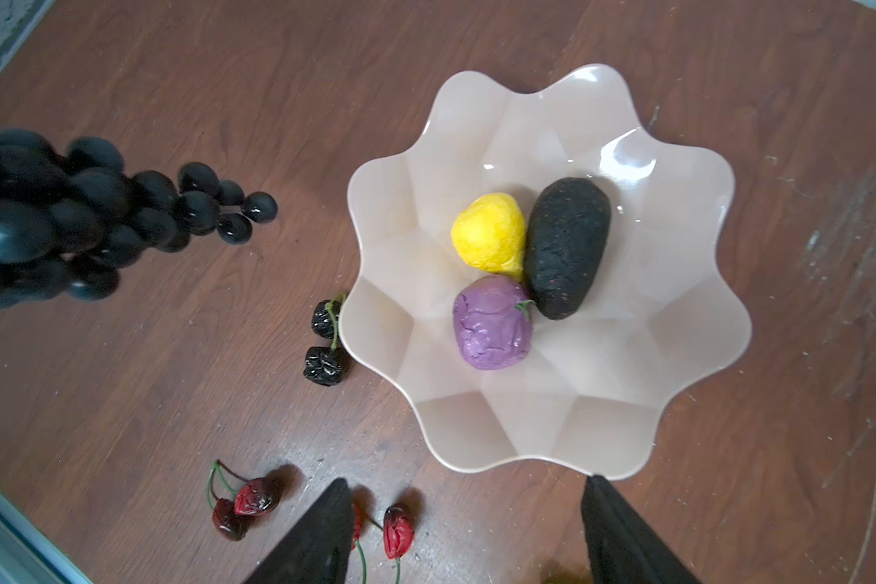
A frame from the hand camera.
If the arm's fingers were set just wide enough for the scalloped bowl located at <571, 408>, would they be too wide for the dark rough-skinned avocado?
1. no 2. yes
2.
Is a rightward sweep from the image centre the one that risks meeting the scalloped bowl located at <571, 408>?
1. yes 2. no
1.
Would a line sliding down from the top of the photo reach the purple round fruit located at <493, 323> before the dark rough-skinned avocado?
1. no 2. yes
1.
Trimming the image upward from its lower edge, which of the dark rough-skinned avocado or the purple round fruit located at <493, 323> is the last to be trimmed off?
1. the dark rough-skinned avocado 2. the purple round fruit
1.
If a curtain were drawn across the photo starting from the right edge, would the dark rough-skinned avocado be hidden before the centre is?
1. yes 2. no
1.
